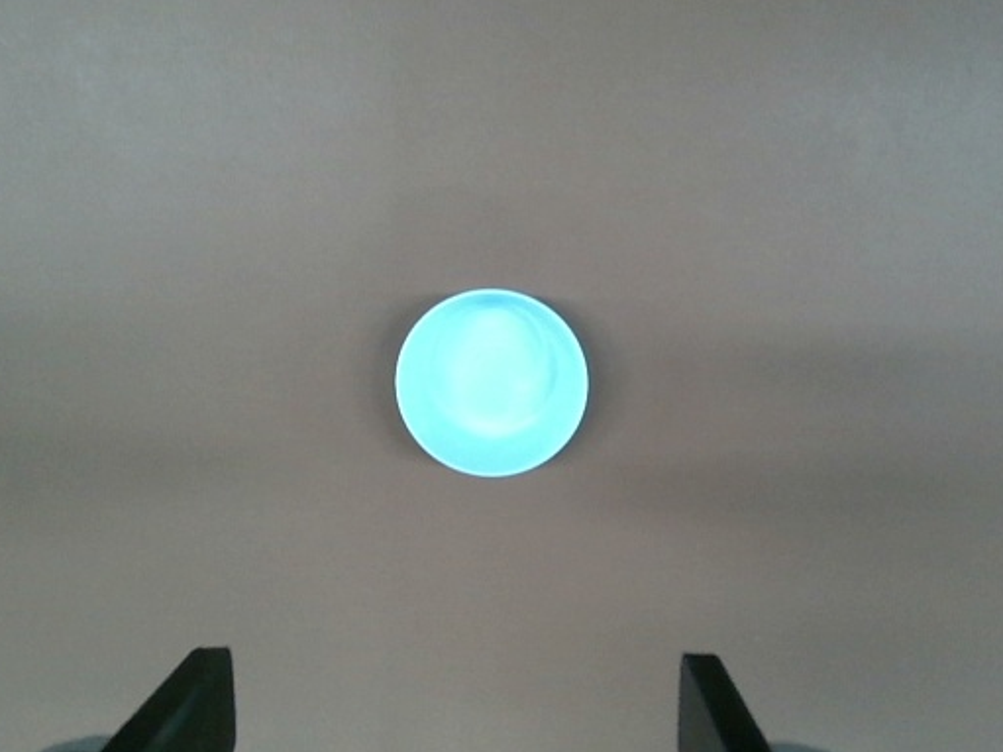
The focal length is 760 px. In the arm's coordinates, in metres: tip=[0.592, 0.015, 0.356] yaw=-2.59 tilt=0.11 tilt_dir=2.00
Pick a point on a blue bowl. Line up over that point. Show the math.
Blue bowl: at (491, 383)
Spot straight below the gripper: (498, 362)
Offset right in the picture ≈ -0.005 m
Offset up in the picture ≈ -0.014 m
Picture right, in the arm's axes = (cos(yaw), sin(yaw)) = (cos(-2.59), sin(-2.59)) = (-0.852, -0.524)
Picture up, in the arm's axes = (-sin(yaw), cos(yaw)) = (0.524, -0.852)
Move = offset right × picture right + offset up × picture up = -0.005 × (-0.852, -0.524) + (-0.014) × (0.524, -0.852) = (-0.003, 0.015) m
Goal = tip + move = (0.592, 0.015) + (-0.003, 0.015) = (0.589, 0.030) m
Distance to move = √((-0.003)² + 0.015²) = 0.015 m
Lined up before moving (within 0.02 m)? 0.015 < 0.02, so yes
